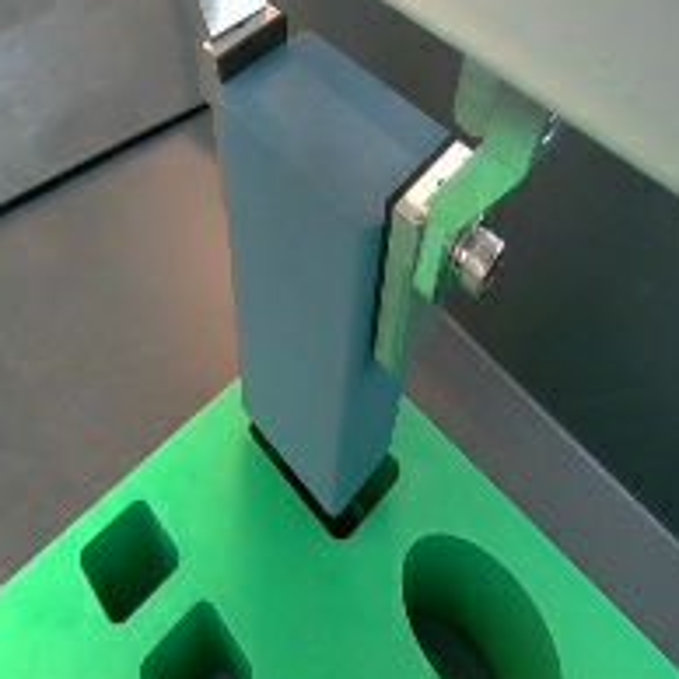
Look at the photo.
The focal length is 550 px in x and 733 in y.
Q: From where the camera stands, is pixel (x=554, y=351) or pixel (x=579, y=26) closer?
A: That would be pixel (x=579, y=26).
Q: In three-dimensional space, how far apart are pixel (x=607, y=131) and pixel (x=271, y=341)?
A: Just about 0.105 m.
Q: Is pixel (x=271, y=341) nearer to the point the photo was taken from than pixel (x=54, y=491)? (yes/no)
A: yes
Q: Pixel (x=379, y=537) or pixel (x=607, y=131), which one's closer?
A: The closer one is pixel (x=607, y=131).
